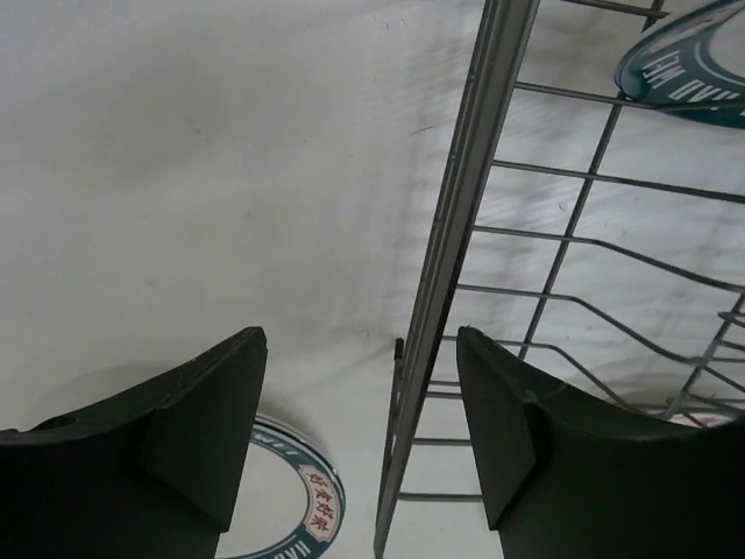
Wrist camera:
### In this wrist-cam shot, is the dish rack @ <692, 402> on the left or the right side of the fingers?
Right, I think.

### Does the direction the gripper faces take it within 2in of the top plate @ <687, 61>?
No.

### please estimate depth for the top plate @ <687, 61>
Estimated at 6.1in.

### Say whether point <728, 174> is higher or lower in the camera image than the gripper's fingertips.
Point <728, 174> is higher in the camera image.

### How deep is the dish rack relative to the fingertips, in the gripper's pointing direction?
It's 1.9in.

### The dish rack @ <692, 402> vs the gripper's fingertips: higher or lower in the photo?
The dish rack @ <692, 402> is lower in the photo.

